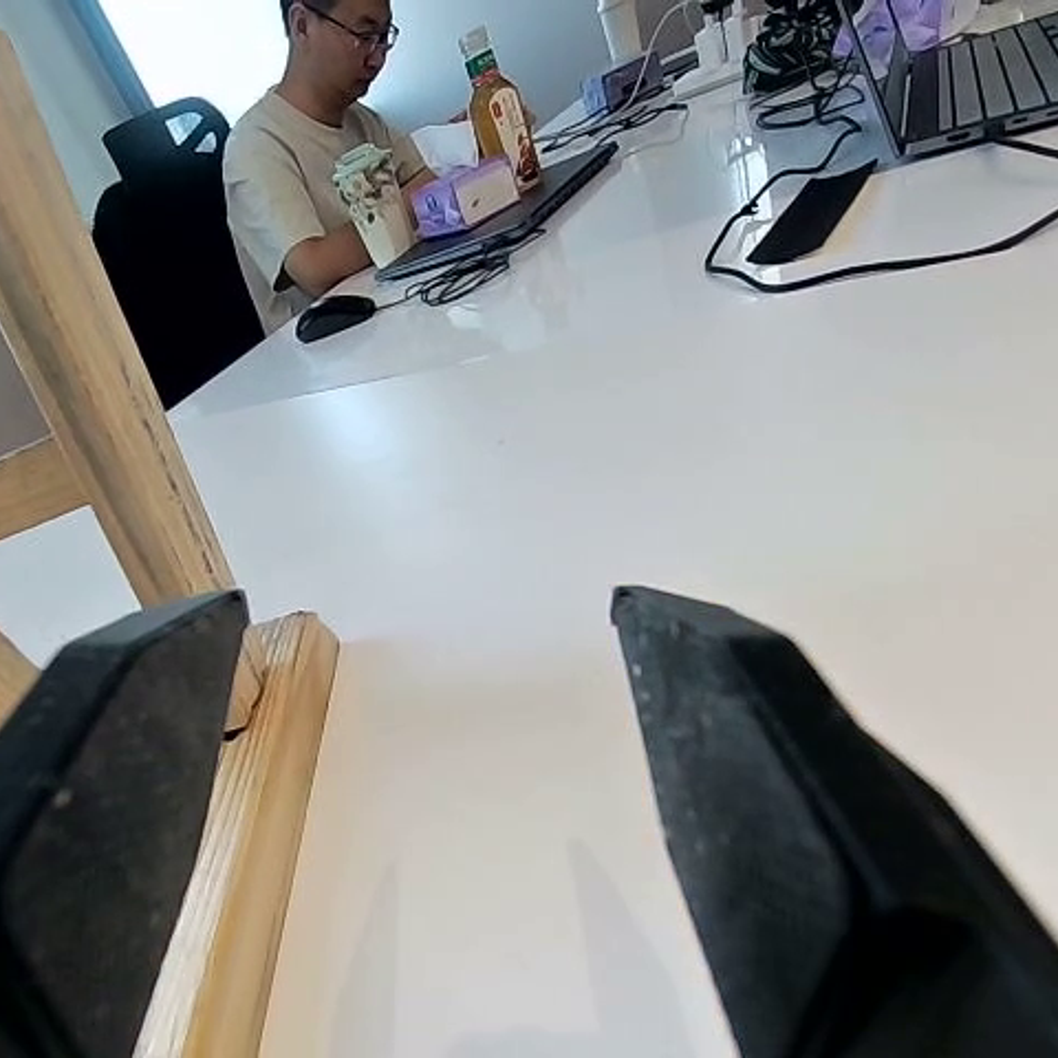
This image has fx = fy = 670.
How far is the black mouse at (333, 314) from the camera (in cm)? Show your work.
True size ≈ 9.7 cm
Opposite edges: (297, 329), (370, 300)
Size in pixels = √((370 − 297)² + (329 − 300)²) = 79 px
Distance = focal length × true size / size in pixels = 670 × 9.7 / 79 = 82.3 cm
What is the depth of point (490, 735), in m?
0.223
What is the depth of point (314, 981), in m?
0.180
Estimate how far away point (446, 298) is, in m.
0.716
